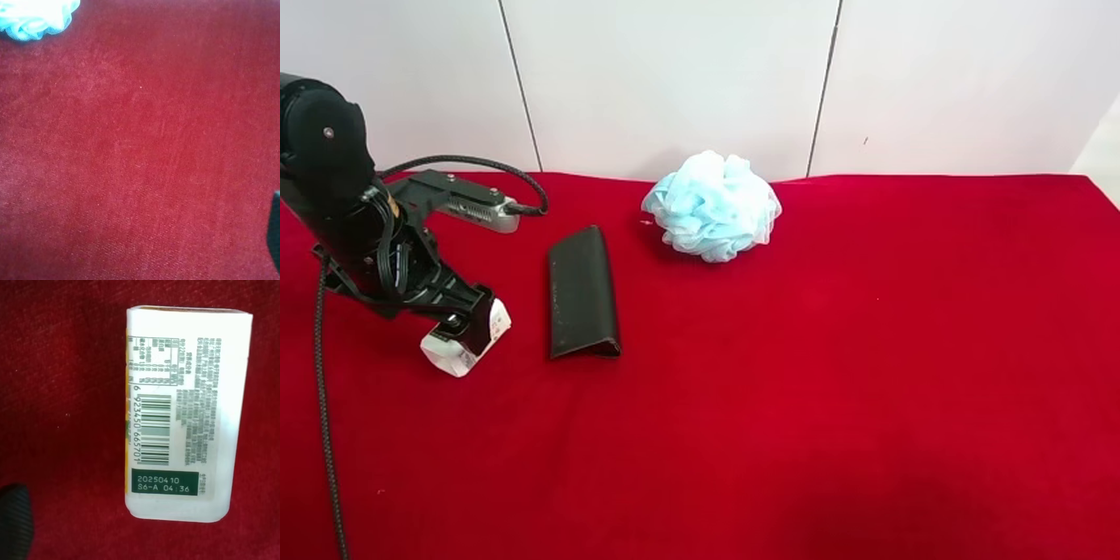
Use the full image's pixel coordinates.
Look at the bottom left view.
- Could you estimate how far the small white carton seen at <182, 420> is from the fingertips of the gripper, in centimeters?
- The distance from the fingertips to the small white carton seen at <182, 420> is 2.8 cm.
